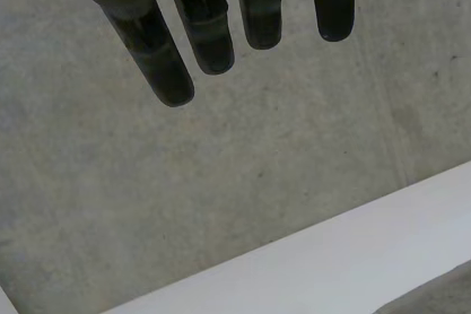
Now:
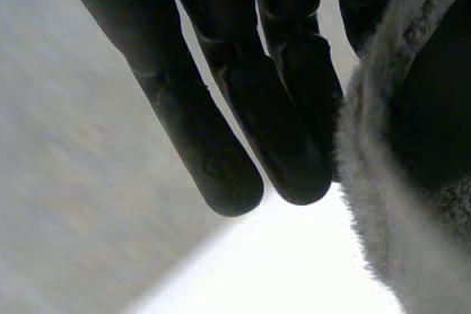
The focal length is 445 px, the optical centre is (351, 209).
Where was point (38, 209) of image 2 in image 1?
[148, 148]
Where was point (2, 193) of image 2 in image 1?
[124, 123]
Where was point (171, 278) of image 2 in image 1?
[238, 258]
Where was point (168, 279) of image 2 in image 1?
[236, 259]
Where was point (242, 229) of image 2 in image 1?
[323, 234]
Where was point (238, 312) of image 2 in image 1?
[298, 312]
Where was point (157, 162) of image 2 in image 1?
[268, 141]
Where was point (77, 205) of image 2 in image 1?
[182, 156]
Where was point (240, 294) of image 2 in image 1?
[304, 295]
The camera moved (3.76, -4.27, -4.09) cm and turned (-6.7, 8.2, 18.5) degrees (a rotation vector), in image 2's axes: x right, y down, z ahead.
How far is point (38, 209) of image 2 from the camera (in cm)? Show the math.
In image 1: (148, 148)
Lens distortion: small
Without the rotation = (148, 148) rotated by (6.7, -8.2, -18.5) degrees = (43, 173)
Shift in y = 173 − 209 = -36 px
Pixels from centre = 173 − 209 = -36 px
Depth = (focal length × move down − pixels from centre × move ahead) ÷ shift = (445 × (-4.27) − (-36) × (-4.09)) ÷ (-36) = (-1900.15 − 147.24) ÷ (-36) = -2047.39 ÷ (-36) = 56.9 cm
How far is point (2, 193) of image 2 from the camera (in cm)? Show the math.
In image 1: (124, 123)
Lens distortion: small
Without the rotation = (124, 123) rotated by (6.7, -8.2, -18.5) degrees = (5, 155)
Shift in y = 155 − 193 = -38 px
Pixels from centre = 155 − 209 = -54 px
Depth = (focal length × move down − pixels from centre × move ahead) ÷ shift = (445 × (-4.27) − (-54) × (-4.09)) ÷ (-38) = (-1900.15 − 220.86) ÷ (-38) = -2121.01 ÷ (-38) = 55.8 cm
